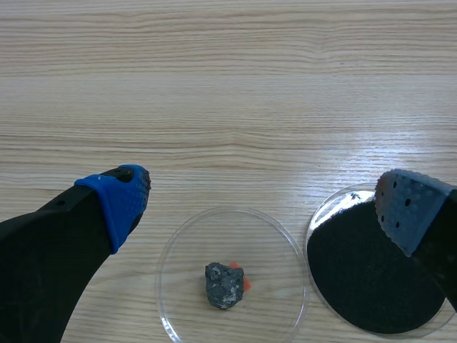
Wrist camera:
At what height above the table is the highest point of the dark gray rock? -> 2.6 centimetres
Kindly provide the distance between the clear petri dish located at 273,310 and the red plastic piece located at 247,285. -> 2.1 centimetres
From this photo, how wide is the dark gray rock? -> 2.2 centimetres
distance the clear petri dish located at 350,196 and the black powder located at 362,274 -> 5.2 centimetres
